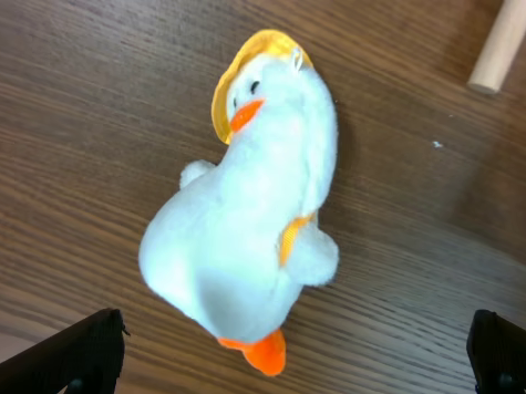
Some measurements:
Input: If you push the wooden handle sideways from its right side, as seen from the camera, does it move toward the gripper or away from the gripper?
Output: toward the gripper
Input: If the photo were a map with north at the top, would the white plush duck be south of the wooden handle?
Output: yes
Input: Passing an item from the spot of the white plush duck to the spot of the wooden handle, which image direction does it move: right or left?
Output: right
